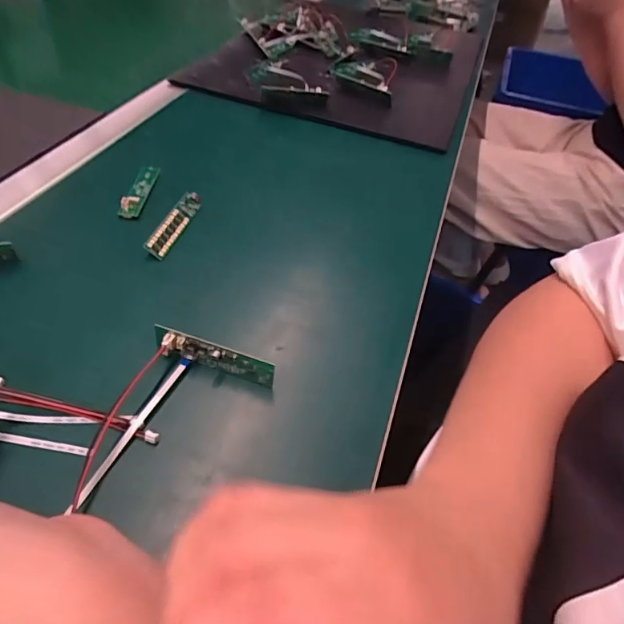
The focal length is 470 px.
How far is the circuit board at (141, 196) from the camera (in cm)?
43.3
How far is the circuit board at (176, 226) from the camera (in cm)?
40.5
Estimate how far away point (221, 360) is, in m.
0.296
